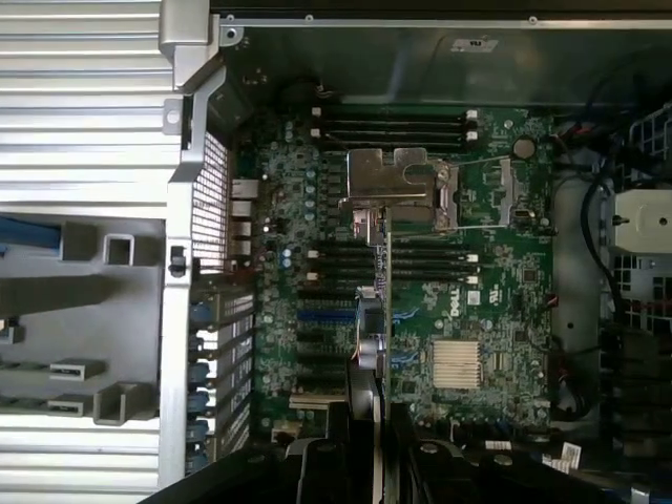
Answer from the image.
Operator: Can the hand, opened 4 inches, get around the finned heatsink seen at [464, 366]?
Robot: yes
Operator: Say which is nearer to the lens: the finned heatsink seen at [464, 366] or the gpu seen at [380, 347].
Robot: The gpu is nearer.
